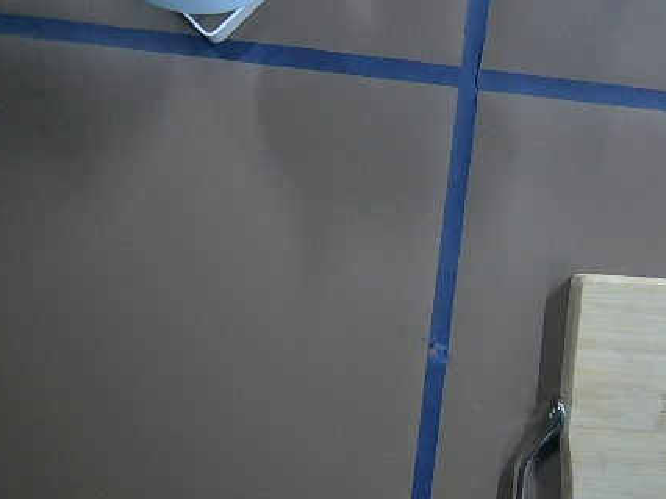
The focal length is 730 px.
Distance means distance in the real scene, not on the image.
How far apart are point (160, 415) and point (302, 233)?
109 millimetres

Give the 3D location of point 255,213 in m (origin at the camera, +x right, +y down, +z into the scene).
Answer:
(-0.036, -0.017, 0.347)

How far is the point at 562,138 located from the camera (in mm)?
343

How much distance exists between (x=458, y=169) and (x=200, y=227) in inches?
4.92

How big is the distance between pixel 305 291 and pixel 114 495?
0.133 meters

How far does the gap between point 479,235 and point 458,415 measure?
8.8 cm

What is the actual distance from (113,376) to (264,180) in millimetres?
117

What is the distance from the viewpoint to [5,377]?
35.0 cm

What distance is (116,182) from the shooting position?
348 mm

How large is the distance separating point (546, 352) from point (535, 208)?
0.229 ft

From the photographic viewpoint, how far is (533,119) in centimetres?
34.3

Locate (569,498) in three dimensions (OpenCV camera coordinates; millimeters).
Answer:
(112, 118, 333)

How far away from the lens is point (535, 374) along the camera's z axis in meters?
0.345

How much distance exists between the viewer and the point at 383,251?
0.346 m

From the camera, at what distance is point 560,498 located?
342 mm

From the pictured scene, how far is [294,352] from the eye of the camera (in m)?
0.348

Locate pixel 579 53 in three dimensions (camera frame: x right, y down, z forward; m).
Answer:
(0.117, -0.093, 0.342)

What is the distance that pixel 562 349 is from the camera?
0.344 m
